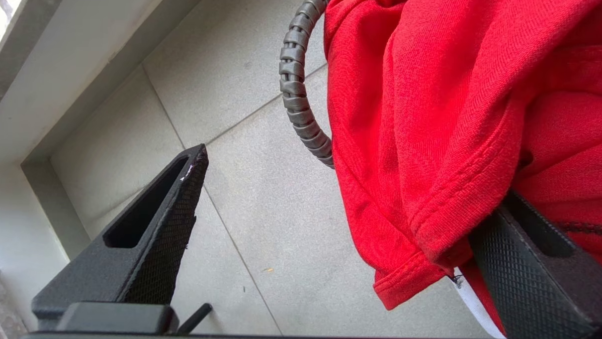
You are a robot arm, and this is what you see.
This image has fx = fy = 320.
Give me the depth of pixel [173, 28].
0.694 m.
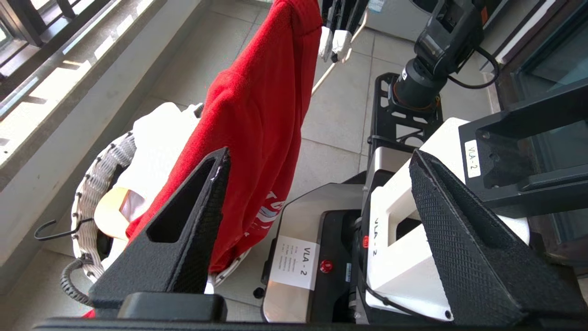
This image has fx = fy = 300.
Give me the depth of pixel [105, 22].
0.907 m.
